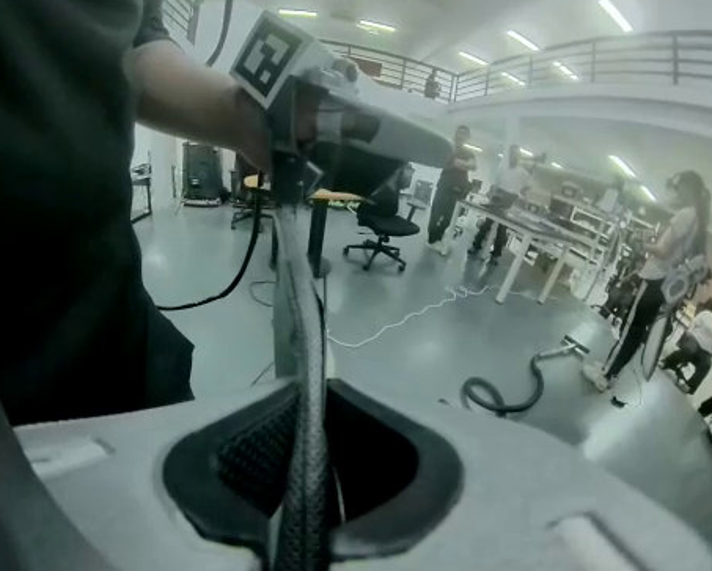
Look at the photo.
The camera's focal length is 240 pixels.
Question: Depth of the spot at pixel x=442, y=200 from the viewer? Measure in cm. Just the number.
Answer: 295.0

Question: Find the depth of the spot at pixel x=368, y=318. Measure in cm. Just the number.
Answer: 160.3

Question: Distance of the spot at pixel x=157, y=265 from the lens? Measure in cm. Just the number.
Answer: 155.5

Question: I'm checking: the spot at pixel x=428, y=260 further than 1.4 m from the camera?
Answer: Yes.

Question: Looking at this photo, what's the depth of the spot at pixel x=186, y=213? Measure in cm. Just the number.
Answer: 265.4

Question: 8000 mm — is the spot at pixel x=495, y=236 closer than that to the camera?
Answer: Yes.

